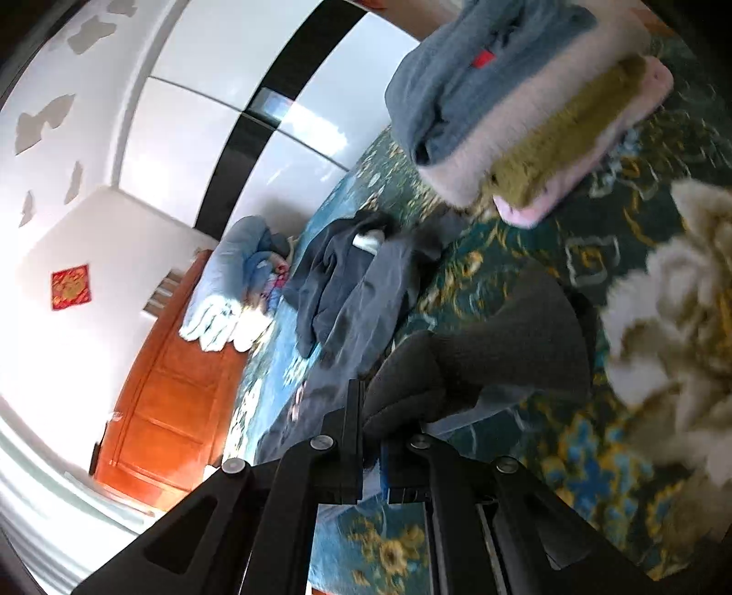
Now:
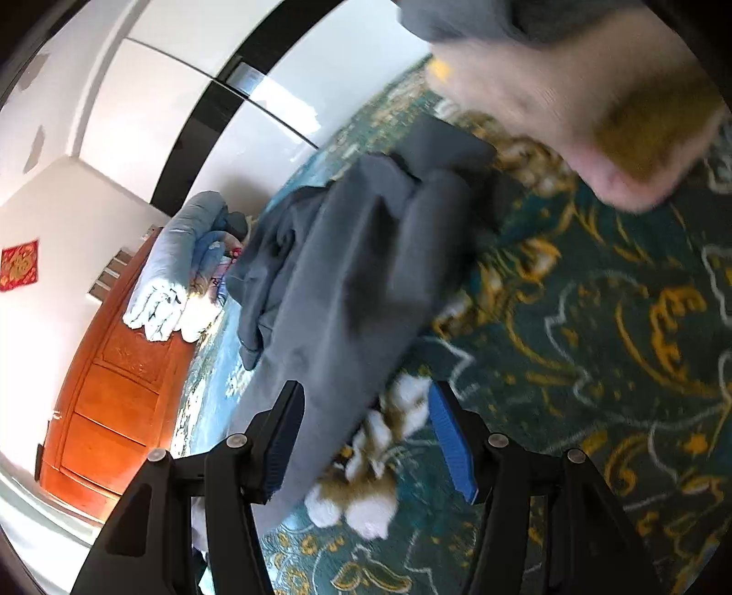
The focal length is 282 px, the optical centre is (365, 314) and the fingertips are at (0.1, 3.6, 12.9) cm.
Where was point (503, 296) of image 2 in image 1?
[453, 287]
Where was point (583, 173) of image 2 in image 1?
[498, 208]
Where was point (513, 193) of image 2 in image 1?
[461, 227]
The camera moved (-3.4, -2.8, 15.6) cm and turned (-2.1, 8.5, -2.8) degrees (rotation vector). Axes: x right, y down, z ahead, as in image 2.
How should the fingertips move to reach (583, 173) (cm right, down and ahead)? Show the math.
Same point in image 1: (498, 208)
Lens distortion: too large to triangulate
Estimated depth: about 13.0 cm
Right of the camera: about 14.8 cm
Down from the camera: about -9.6 cm
From the fingertips = (right, down, depth) - fingertips = (14.8, -9.6, 13.0) - (0.1, 3.6, 12.9) = (14.7, -13.2, 0.1) cm
Between the fingers? no
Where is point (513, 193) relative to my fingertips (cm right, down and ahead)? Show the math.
Same point in image 1: (461, 227)
Lens distortion: too large to triangulate
Estimated depth: about 19.5 cm
Right of the camera: about 12.3 cm
Down from the camera: about -10.1 cm
From the fingertips = (right, down, depth) - fingertips = (12.3, -10.1, 19.5) - (0.1, 3.6, 12.9) = (12.2, -13.7, 6.6) cm
Between the fingers? no
